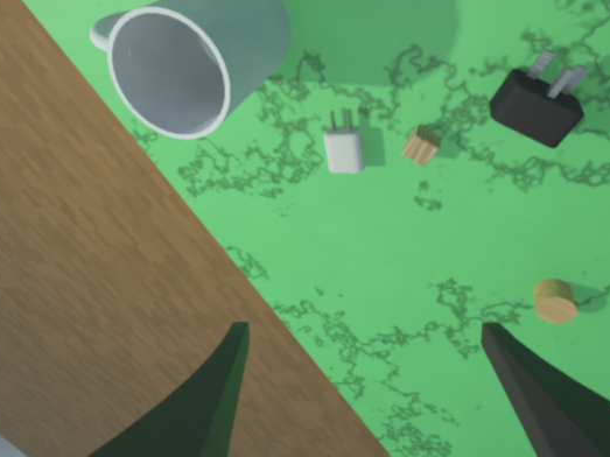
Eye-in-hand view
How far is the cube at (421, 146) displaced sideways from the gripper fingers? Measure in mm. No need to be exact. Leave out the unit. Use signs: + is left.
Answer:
-59
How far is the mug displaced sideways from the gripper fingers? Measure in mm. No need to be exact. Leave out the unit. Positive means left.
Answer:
111
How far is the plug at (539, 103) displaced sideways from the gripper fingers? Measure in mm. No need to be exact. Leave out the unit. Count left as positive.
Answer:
-116
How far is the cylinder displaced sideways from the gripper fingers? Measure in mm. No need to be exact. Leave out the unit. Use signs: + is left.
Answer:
-170
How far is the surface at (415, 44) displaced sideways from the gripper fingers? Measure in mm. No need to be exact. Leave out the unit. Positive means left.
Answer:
-50
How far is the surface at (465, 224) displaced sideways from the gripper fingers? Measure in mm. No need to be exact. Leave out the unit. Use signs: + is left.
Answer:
-105
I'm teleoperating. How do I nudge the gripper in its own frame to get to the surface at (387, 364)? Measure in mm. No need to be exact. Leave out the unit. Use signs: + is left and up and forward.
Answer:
-63, -222, 306
